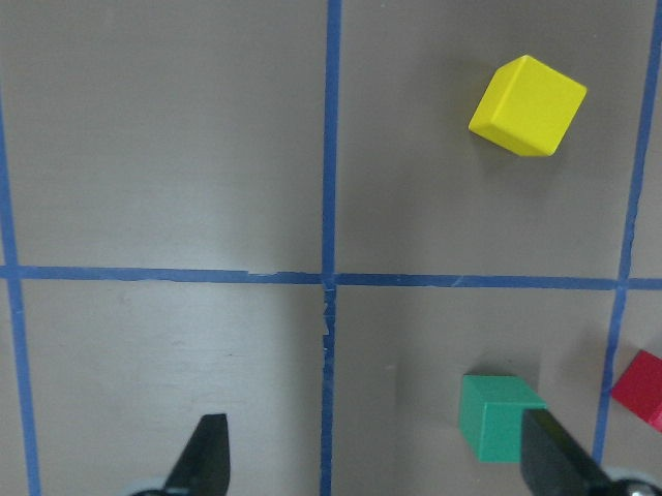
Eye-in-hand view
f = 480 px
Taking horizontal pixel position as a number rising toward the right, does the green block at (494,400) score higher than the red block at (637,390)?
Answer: no
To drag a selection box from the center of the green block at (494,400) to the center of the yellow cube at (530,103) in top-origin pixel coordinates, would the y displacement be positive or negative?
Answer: negative
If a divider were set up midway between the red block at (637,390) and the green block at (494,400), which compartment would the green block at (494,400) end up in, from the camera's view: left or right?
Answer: left
